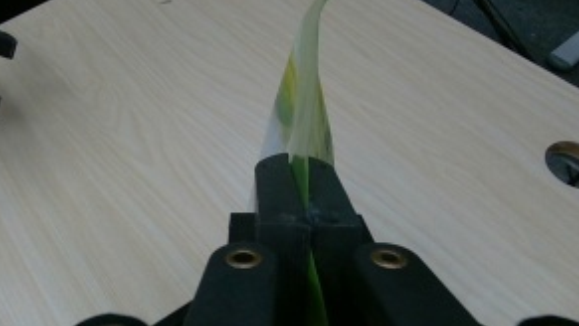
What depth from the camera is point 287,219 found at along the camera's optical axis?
3.27 inches

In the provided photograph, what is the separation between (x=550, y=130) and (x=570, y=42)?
1.107 meters

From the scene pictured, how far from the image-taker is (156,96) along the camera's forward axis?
0.431 meters

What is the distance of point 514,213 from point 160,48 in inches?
14.99

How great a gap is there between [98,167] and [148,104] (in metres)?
0.083

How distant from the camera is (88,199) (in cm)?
36.6

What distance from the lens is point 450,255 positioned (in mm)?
346

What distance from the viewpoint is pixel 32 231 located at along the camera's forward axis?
1.143 feet

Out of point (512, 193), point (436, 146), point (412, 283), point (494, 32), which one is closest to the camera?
point (412, 283)

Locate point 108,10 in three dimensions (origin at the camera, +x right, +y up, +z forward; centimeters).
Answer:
(-22.0, 18.5, 50.4)

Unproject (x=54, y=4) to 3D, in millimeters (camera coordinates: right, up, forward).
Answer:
(-292, 197, 511)

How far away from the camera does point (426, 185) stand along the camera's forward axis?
37.9 cm

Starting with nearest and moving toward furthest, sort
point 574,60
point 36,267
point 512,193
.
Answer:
point 36,267, point 512,193, point 574,60

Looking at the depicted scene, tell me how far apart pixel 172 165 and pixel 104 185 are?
6.3cm

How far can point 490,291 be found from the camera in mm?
332

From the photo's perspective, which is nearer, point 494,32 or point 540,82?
point 540,82

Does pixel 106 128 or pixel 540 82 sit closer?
pixel 106 128

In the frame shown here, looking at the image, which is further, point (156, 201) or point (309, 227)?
point (156, 201)

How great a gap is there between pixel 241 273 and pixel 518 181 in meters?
0.372

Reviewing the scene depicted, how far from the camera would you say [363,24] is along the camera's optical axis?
1.610ft

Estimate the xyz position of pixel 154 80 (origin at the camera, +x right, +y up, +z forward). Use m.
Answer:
(-0.143, 0.087, 0.443)

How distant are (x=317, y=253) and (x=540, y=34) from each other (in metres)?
1.569

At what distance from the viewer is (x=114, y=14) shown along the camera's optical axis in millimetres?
500
